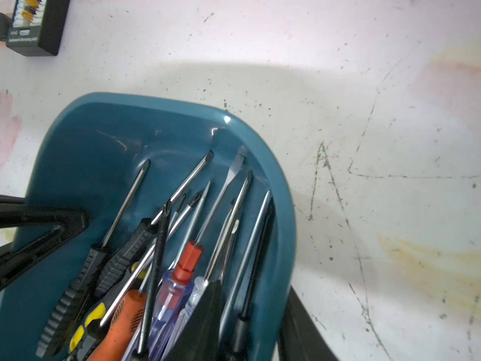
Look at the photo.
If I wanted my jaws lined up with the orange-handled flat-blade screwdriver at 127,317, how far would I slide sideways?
left 8.1 cm
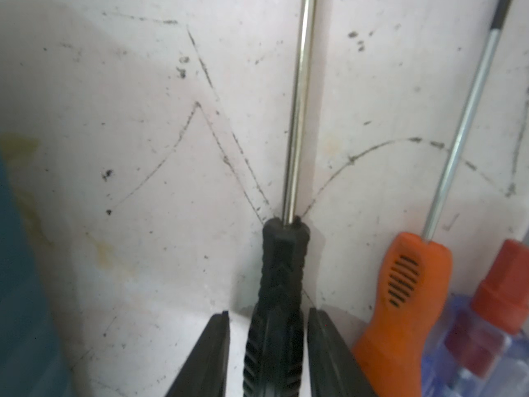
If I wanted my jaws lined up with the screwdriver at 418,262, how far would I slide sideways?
right 4.6 cm
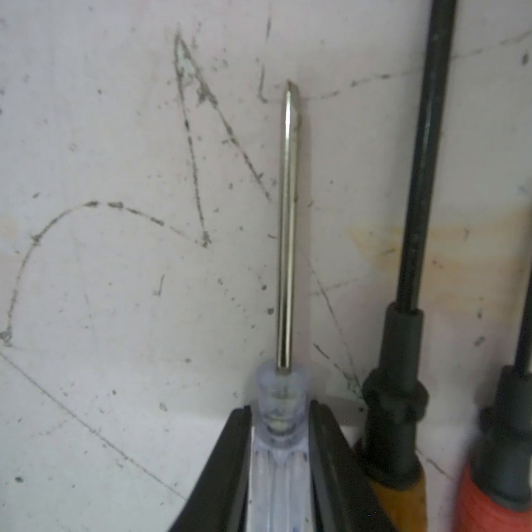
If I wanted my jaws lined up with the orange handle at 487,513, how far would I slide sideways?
right 5.8 cm
